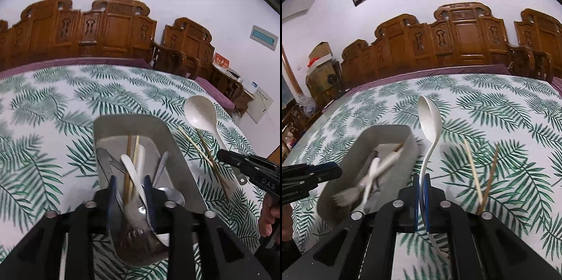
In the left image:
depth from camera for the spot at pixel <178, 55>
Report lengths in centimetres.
69.4
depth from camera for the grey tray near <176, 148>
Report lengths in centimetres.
20.1
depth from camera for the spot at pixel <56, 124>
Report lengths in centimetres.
23.3
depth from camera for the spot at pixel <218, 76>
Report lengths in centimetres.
121.5
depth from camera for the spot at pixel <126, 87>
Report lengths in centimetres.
40.3
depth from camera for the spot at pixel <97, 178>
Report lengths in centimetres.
18.6
